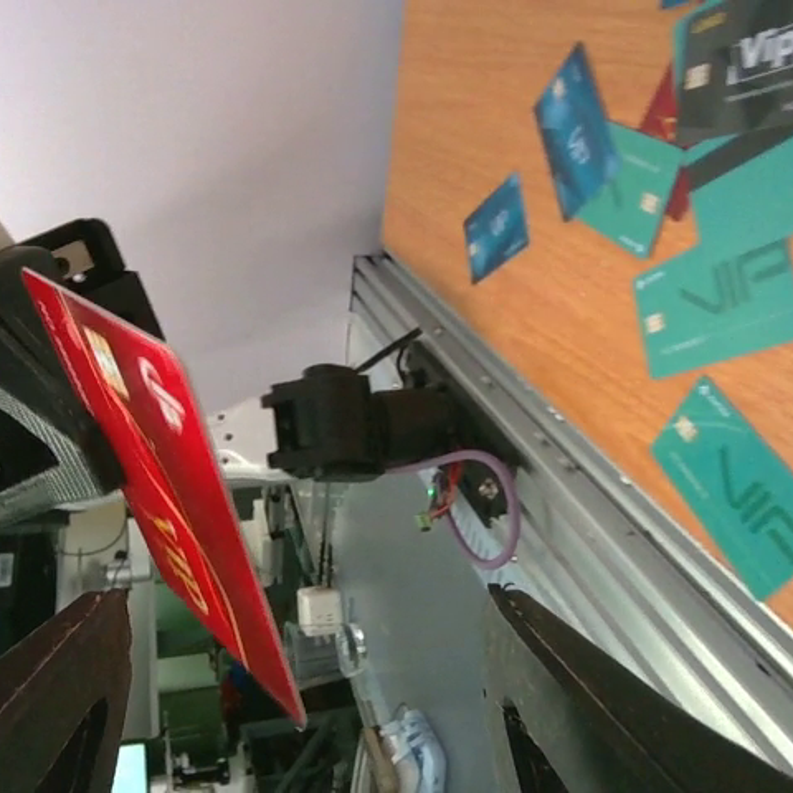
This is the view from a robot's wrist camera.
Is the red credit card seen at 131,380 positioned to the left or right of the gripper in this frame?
left
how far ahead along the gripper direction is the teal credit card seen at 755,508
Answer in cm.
approx. 15.0 centimeters
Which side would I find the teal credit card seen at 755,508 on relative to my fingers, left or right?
right
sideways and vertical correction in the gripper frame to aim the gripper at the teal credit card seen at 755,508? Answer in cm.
right by 18.7 centimeters, down by 8.8 centimeters
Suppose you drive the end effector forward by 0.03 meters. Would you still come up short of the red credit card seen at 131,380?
no
